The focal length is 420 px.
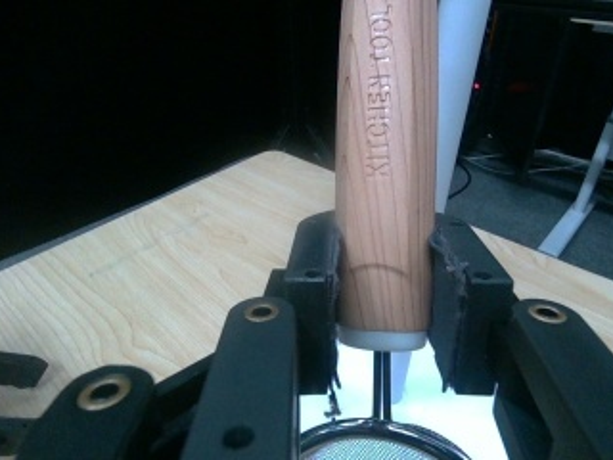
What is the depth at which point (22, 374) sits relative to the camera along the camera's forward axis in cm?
32.9

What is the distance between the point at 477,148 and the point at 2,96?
1.823m

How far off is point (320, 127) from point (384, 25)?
1494mm

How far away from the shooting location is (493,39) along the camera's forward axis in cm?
171.6

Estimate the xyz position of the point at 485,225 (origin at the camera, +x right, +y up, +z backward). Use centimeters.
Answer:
(65.3, 1.8, -147.0)

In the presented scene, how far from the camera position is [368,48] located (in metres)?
0.089

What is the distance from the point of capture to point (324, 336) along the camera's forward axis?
0.254 feet

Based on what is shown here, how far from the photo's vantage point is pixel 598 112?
5.468 ft

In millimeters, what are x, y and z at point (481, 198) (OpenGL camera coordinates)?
(706, 127, -1624)

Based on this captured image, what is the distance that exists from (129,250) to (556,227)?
142.2 centimetres

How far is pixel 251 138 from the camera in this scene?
4.845 feet

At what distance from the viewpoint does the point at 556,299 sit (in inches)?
15.09

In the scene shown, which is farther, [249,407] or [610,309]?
[610,309]

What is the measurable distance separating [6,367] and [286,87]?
1213mm

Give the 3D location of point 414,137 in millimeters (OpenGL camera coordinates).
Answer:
(24, 20, -90)

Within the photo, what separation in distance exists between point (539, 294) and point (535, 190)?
1474mm

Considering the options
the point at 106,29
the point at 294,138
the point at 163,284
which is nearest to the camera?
the point at 163,284

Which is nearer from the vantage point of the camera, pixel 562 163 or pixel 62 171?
pixel 62 171

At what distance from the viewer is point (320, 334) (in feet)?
0.253

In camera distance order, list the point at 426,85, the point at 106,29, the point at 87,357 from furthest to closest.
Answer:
the point at 106,29
the point at 87,357
the point at 426,85

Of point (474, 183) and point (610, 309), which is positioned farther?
point (474, 183)

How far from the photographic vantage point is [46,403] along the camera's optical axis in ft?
1.085

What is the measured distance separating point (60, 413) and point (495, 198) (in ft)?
5.777
